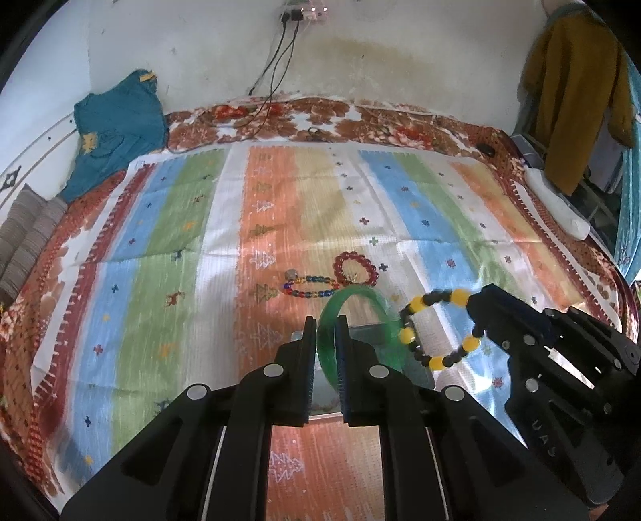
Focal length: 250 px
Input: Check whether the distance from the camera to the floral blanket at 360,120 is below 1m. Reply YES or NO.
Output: YES.
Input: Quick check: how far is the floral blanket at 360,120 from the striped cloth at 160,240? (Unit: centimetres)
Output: 75.3cm.
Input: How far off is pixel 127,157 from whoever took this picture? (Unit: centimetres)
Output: 52.6cm.
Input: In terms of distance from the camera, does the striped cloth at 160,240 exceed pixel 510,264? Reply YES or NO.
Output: NO.
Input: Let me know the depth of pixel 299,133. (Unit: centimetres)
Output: 69.8cm.
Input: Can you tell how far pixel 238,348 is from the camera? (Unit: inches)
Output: 10.8in.
